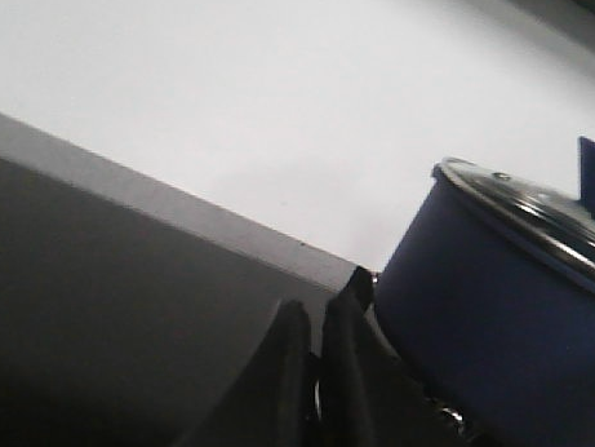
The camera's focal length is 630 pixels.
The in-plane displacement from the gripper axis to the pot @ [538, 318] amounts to 9.4cm right and 8.2cm down.
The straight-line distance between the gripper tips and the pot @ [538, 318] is 17.9cm.
